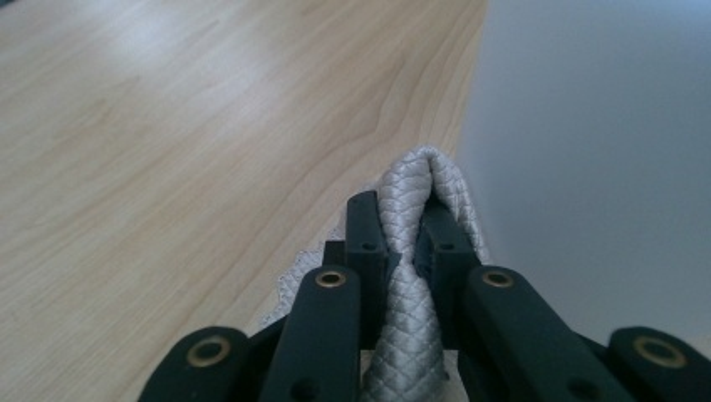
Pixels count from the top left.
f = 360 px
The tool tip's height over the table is 1.7 inches.
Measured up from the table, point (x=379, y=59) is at 0.0 inches.
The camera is 5.5 inches above the table.
